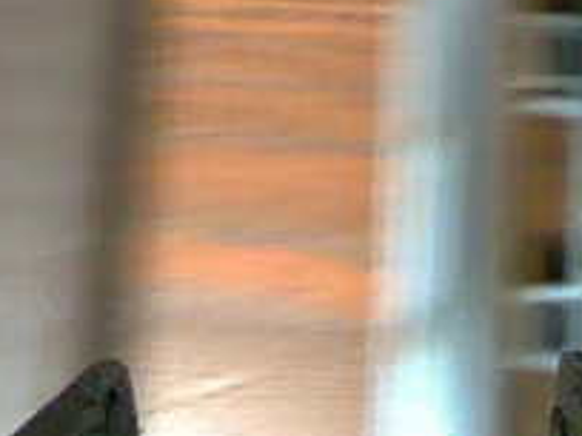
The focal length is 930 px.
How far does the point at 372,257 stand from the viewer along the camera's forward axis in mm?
250

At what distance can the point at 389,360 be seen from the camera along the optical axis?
0.25m

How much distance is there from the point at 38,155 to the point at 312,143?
0.07 metres

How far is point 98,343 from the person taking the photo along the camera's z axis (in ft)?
0.83

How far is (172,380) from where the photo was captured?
256mm

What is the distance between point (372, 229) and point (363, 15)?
2.29 inches

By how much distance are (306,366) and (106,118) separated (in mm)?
85

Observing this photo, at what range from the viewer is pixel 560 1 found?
0.759 ft

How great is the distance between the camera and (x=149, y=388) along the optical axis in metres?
0.26

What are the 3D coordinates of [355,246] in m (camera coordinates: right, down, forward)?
(0.017, 0.007, 0.250)

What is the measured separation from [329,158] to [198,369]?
6.6 centimetres

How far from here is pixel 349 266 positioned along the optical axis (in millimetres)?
250

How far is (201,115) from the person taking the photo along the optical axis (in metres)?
0.26

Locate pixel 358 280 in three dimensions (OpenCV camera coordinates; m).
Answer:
(0.018, 0.016, 0.250)

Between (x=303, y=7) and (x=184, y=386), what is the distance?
0.352 ft

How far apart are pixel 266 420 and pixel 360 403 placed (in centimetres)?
2.5

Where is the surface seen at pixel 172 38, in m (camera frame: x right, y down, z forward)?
(-0.033, -0.050, 0.255)

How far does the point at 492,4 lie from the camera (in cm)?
15.7
